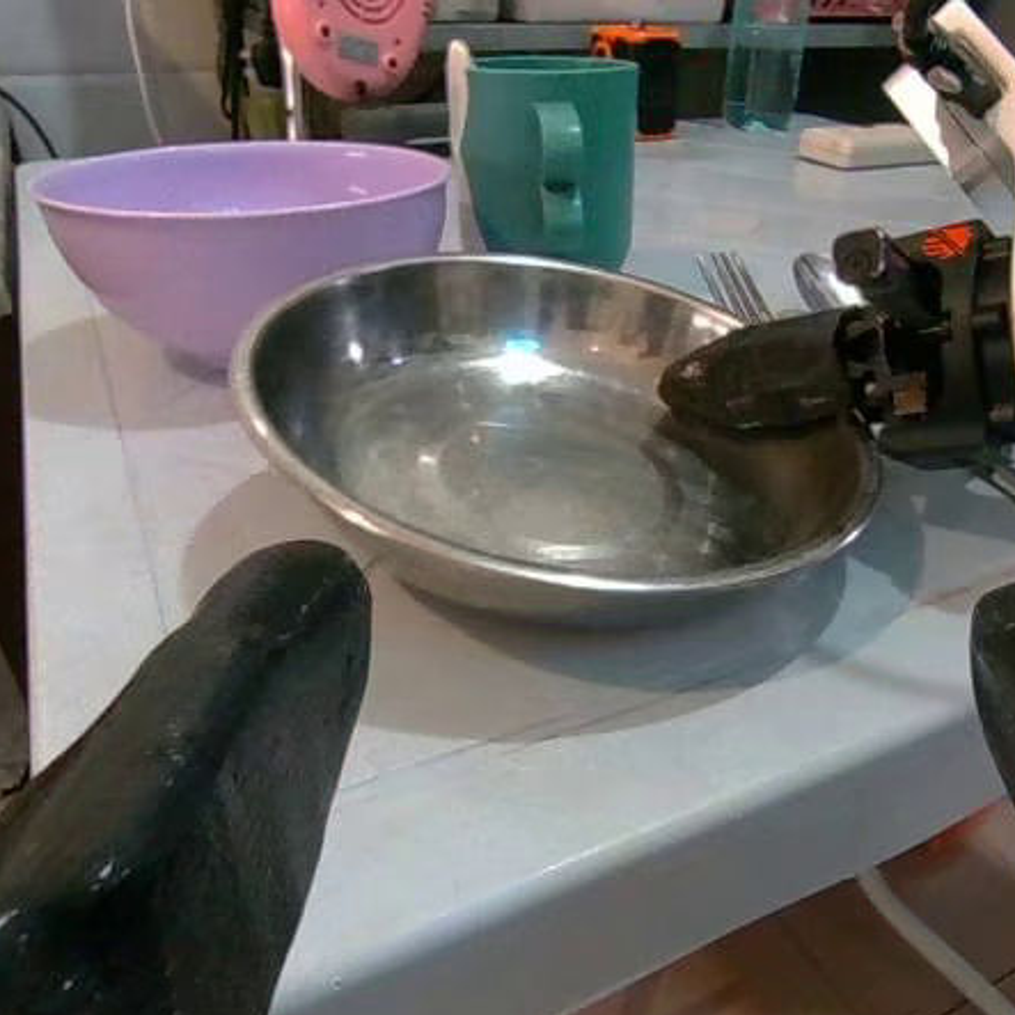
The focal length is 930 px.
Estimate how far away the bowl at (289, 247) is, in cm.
30.3
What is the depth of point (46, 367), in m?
0.344
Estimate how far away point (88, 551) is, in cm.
23.7
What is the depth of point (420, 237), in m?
0.321
